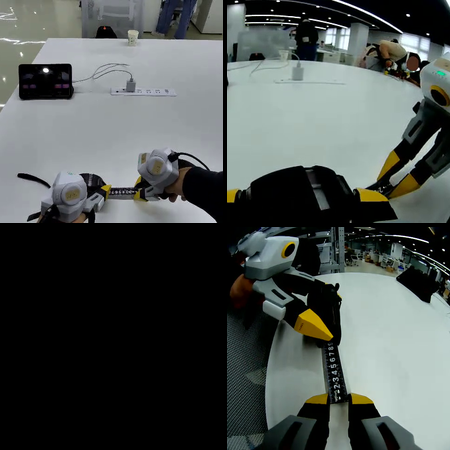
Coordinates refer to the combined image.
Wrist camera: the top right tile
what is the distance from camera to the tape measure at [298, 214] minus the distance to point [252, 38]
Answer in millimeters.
-877mm
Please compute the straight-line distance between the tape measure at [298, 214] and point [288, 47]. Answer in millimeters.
1284mm
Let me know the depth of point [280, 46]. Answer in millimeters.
1072mm
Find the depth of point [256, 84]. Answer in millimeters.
441mm
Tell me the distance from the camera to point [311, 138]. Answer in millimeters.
251mm
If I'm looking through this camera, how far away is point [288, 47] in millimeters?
1106mm
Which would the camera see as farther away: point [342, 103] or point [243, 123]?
Point [342, 103]
